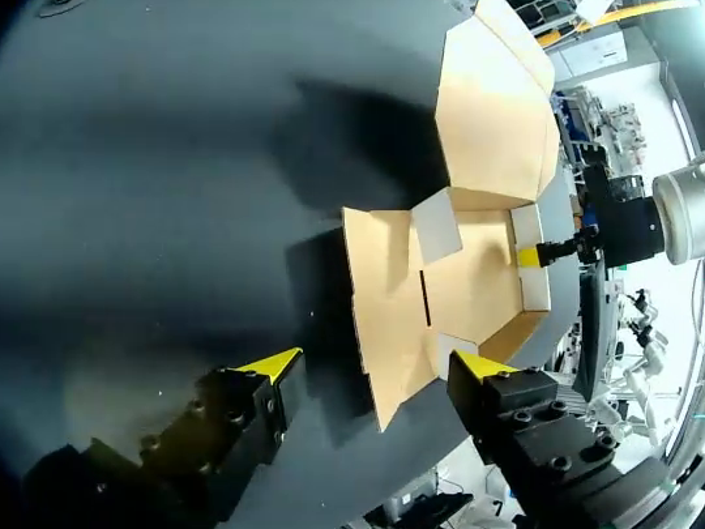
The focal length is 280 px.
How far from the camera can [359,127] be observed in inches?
7.27

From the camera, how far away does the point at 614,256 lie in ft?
0.579

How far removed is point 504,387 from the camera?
0.066m

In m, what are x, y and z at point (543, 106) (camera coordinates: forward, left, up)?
(0.198, -0.193, 0.163)

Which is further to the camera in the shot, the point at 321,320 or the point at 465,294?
the point at 465,294

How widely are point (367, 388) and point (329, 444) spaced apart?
0.047 meters

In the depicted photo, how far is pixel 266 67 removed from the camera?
14.6cm

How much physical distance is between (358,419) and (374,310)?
0.078 meters

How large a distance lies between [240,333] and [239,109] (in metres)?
0.129

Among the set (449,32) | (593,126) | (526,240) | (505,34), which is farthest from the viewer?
(593,126)

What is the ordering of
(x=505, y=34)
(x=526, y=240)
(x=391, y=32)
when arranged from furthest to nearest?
(x=526, y=240)
(x=391, y=32)
(x=505, y=34)

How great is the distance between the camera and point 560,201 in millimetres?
475

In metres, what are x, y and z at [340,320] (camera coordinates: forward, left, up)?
(0.165, 0.008, -0.034)

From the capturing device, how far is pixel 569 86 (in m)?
2.605

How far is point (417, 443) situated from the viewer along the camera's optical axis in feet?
0.632

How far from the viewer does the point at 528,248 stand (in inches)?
11.11

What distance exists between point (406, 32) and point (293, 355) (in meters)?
0.342

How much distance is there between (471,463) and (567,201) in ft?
6.334

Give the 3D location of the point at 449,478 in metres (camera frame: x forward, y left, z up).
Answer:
(1.358, -0.607, -1.463)

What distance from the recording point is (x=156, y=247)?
0.112 meters

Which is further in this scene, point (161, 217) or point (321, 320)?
point (321, 320)

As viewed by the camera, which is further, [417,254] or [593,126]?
[593,126]

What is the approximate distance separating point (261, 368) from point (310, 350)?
0.208 ft
